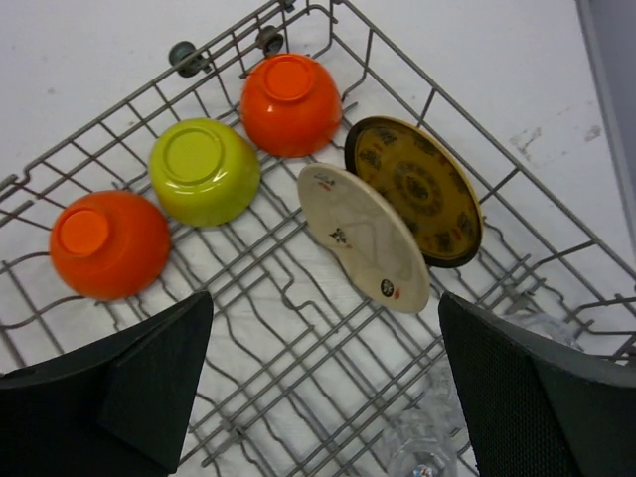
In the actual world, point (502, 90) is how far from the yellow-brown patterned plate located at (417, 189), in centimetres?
Somewhere around 20.8 centimetres.
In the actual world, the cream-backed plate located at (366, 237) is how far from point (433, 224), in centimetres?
Somewhere around 6.2 centimetres.
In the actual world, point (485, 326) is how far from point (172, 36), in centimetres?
Somewhere around 50.9 centimetres.
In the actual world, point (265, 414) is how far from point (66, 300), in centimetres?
Somewhere around 23.2 centimetres.
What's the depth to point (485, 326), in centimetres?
Estimated at 10.3 centimetres.
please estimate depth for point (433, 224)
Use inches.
13.8 inches.
